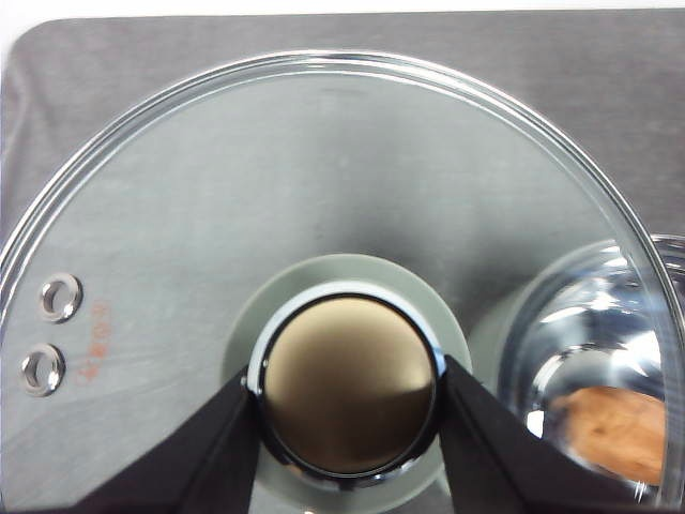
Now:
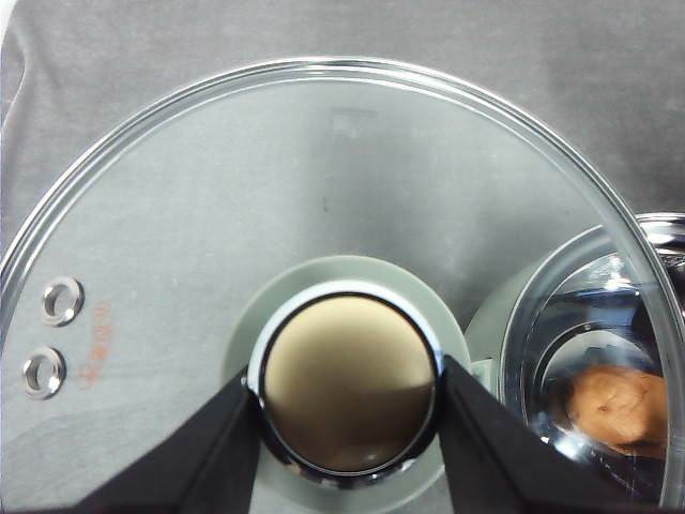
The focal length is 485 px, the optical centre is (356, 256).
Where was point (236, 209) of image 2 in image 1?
[229, 239]
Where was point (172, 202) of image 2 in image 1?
[167, 234]
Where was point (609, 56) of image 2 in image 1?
[590, 80]
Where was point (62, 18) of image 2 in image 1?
[58, 58]
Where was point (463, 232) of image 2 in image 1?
[454, 256]
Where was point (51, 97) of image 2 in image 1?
[48, 135]
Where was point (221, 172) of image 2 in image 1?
[214, 203]
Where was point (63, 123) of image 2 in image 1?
[59, 160]
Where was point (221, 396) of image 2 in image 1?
on the gripper
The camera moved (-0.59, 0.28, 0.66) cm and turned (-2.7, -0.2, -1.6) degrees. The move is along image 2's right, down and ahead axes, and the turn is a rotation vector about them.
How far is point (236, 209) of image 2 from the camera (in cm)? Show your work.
In image 1: (229, 239)
Lens distortion: small
Corrected for the turn = (229, 239) rotated by (2.7, 0.2, 1.6) degrees = (231, 213)
Parallax in x = 231 − 236 = -5 px, too small to triangulate
Depth by eye ≈ 47.3 cm
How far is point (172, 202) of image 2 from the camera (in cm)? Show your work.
In image 1: (167, 234)
Lens distortion: small
Corrected for the turn = (167, 234) rotated by (2.7, 0.2, 1.6) degrees = (169, 206)
Parallax in y = 206 − 202 = 4 px, too small to triangulate
Depth by eye ≈ 47.5 cm
